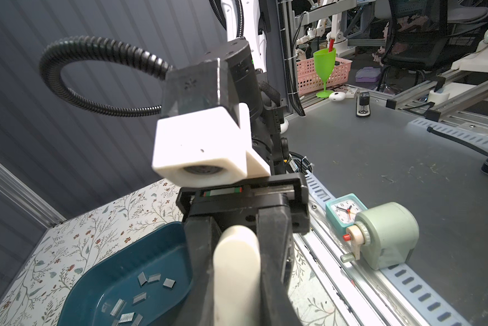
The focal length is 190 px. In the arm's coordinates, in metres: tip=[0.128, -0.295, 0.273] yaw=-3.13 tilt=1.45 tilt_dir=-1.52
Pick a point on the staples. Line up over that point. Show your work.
Staples: pixel (143, 281)
Going straight down, the gripper lands at: (234, 267)
Gap right in the image ≈ -0.284 m
Gap up in the image ≈ 0.144 m (measured in the arm's xy plane; from this camera angle, the point appears below the landing spot)
Image right, in the arm's axes = (cos(yaw), sin(yaw)) = (cos(-3.13), sin(-3.13)) = (-1.000, -0.012)
Image up, in the arm's axes = (-sin(yaw), cos(yaw)) = (0.012, -1.000)
Move = gap right * image right + gap up * image up = -0.284 * (-1.000, -0.012) + 0.144 * (0.012, -1.000) = (0.286, -0.141) m
Target = tip + move = (0.128, -0.295) + (0.286, -0.141) = (0.414, -0.436) m
Length of the move = sqrt(0.286^2 + (-0.141)^2) = 0.319 m
Already lined up (within 0.02 m)? 0.319 >= 0.02, so no
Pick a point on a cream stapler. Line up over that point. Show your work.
Cream stapler: pixel (236, 266)
Going straight down, the gripper lands at: (234, 267)
Gap right in the image ≈ 0.004 m
Gap up in the image ≈ -0.005 m
Image right, in the arm's axes = (cos(yaw), sin(yaw)) = (cos(-3.13), sin(-3.13)) = (-1.000, -0.012)
Image up, in the arm's axes = (-sin(yaw), cos(yaw)) = (0.012, -1.000)
Move = gap right * image right + gap up * image up = 0.004 * (-1.000, -0.012) + (-0.005) * (0.012, -1.000) = (-0.004, 0.005) m
Target = tip + move = (0.128, -0.295) + (-0.004, 0.005) = (0.124, -0.290) m
Length of the move = sqrt((-0.004)^2 + 0.005^2) = 0.006 m
Already lined up (within 0.02 m)? 0.006 < 0.02, so yes
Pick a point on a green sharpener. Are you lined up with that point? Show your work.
Green sharpener: pixel (384, 235)
Going straight down, the gripper lands at: (234, 267)
Gap right in the image ≈ 0.155 m
Gap up in the image ≈ 0.106 m
Image right, in the arm's axes = (cos(yaw), sin(yaw)) = (cos(-3.13), sin(-3.13)) = (-1.000, -0.012)
Image up, in the arm's axes = (-sin(yaw), cos(yaw)) = (0.012, -1.000)
Move = gap right * image right + gap up * image up = 0.155 * (-1.000, -0.012) + 0.106 * (0.012, -1.000) = (-0.154, -0.108) m
Target = tip + move = (0.128, -0.295) + (-0.154, -0.108) = (-0.026, -0.403) m
Length of the move = sqrt((-0.154)^2 + (-0.108)^2) = 0.188 m
Lined up (within 0.02 m)? 0.188 >= 0.02, so no
